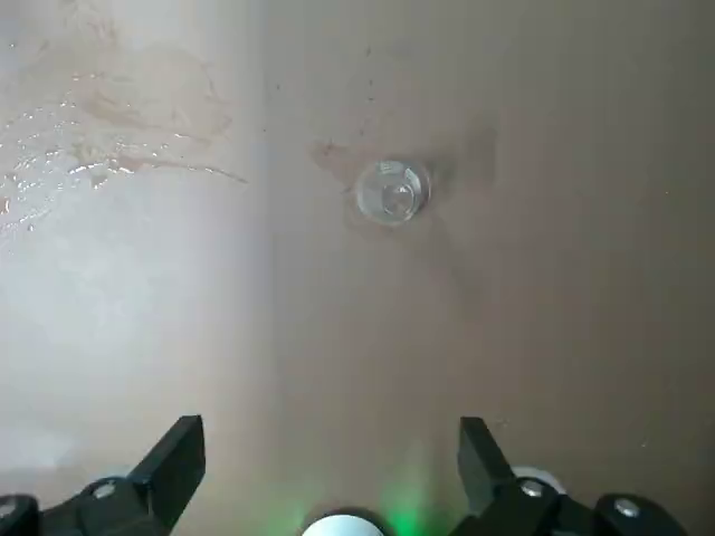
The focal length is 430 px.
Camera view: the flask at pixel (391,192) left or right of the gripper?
right
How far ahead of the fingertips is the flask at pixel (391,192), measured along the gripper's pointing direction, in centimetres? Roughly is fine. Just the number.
43
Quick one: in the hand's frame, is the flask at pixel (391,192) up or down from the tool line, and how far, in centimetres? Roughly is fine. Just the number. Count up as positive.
+11
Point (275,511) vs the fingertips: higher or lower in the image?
lower
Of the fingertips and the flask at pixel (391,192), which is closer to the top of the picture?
the flask at pixel (391,192)
